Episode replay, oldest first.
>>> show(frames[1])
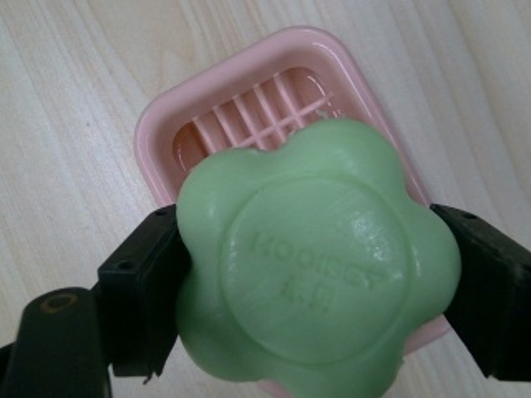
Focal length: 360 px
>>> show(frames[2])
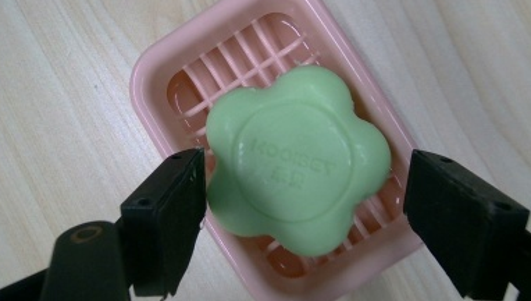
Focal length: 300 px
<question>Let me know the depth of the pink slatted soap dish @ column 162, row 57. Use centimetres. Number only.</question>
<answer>11.9</answer>
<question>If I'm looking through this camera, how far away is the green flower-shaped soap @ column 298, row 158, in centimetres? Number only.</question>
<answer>9.5</answer>
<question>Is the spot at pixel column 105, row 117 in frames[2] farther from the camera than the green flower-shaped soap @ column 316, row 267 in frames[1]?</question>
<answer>Yes.</answer>
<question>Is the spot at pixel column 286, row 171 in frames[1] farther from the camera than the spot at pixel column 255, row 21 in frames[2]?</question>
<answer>No.</answer>
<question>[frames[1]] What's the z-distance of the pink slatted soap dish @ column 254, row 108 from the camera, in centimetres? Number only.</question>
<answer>14.3</answer>
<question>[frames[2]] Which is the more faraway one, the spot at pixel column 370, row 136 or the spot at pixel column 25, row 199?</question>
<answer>spot at pixel column 25, row 199</answer>
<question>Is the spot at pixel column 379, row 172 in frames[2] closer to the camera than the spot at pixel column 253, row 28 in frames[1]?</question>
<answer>Yes.</answer>
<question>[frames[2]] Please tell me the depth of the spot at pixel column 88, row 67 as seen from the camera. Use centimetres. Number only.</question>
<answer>15.7</answer>
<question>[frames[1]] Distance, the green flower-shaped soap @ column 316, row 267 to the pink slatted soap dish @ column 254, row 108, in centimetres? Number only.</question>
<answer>9.0</answer>
